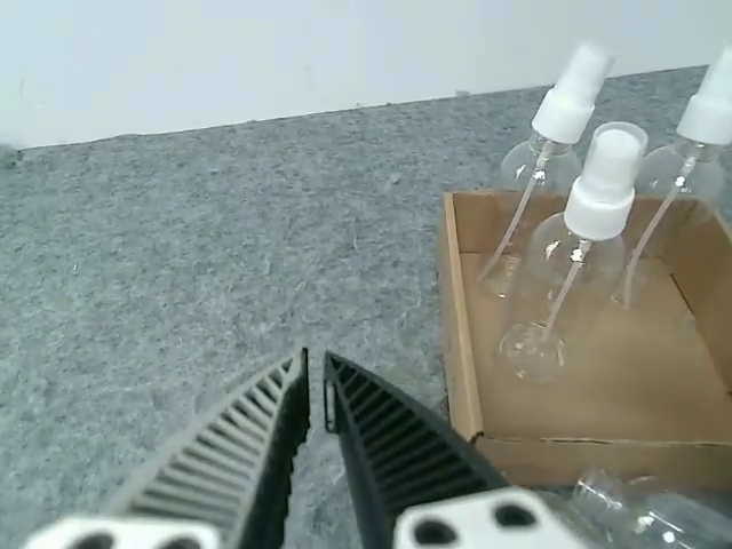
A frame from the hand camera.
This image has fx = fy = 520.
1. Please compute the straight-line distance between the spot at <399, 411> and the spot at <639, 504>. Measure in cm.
22.4
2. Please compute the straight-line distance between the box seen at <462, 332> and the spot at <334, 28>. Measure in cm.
35.3
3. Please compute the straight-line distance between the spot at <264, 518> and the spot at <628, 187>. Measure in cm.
21.2
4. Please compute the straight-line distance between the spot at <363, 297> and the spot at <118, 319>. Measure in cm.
17.6
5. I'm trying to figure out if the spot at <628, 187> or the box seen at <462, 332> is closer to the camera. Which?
spot at <628, 187>
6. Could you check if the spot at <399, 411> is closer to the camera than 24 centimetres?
Yes
